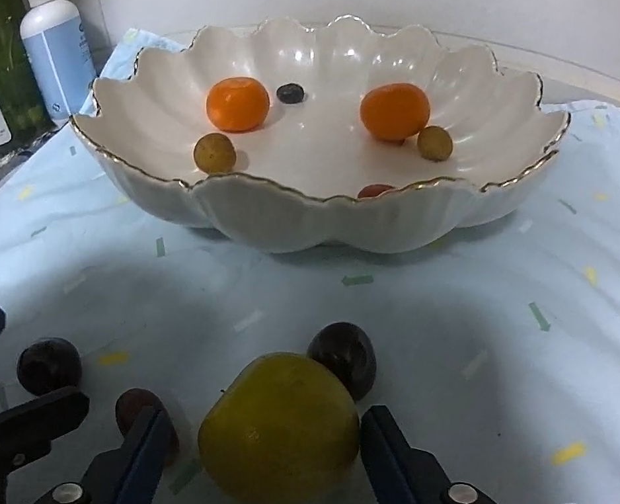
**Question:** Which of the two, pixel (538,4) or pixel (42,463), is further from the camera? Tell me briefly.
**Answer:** Pixel (538,4), I'd say.

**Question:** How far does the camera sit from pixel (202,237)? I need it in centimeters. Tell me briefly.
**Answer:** The depth is 20.8 cm.

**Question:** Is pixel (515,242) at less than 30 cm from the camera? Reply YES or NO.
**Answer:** YES

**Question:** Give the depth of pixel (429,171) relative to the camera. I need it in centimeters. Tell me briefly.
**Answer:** It's 24.2 cm away.

